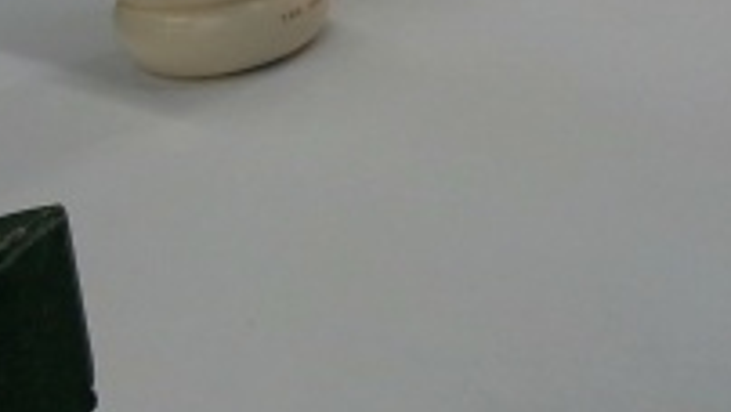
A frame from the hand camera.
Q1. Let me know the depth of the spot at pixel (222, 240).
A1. Approximately 25.5 cm

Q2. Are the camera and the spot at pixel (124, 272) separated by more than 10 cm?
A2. Yes

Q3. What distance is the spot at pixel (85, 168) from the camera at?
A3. Approximately 31.1 cm

